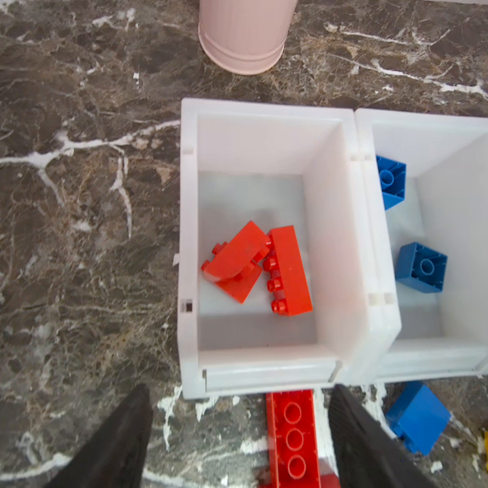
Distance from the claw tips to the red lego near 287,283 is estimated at 0.12 meters.
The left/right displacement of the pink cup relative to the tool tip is 0.01 meters right.
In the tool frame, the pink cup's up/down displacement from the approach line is 0.14 meters up.
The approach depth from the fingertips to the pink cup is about 0.23 meters.
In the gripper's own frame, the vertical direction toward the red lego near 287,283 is down.
